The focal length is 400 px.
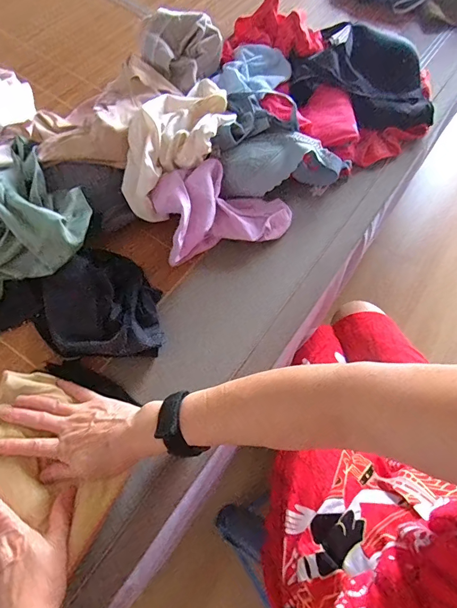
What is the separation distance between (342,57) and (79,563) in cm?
81.0

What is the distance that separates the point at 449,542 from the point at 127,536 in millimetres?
316

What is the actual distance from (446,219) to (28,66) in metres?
1.316

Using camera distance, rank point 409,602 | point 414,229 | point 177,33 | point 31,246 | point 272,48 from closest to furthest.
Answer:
point 409,602
point 31,246
point 177,33
point 272,48
point 414,229

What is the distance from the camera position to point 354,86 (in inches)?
26.35

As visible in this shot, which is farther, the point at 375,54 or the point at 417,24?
the point at 417,24

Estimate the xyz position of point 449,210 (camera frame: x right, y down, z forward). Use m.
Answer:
(0.776, -0.330, 1.399)

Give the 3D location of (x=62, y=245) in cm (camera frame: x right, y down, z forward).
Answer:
(-20.8, -7.3, 49.8)

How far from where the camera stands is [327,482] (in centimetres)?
49.4

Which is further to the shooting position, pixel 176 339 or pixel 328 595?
pixel 176 339

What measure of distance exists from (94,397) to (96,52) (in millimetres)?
664

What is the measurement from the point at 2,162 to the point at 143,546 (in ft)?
1.710

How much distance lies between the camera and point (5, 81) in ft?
2.080

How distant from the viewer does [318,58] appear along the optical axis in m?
0.684

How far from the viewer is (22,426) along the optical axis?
16.59 inches

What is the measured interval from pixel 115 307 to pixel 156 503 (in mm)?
229

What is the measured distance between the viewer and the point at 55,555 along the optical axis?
371 millimetres

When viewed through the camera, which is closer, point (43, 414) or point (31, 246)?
point (43, 414)

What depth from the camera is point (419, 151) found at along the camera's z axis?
2.371 ft

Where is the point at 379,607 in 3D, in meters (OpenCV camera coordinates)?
(0.104, 0.209, 0.273)

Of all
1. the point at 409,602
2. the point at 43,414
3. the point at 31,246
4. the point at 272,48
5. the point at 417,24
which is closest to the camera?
the point at 409,602

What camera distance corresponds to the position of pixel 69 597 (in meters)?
0.375

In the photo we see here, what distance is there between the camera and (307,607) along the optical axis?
1.336 feet
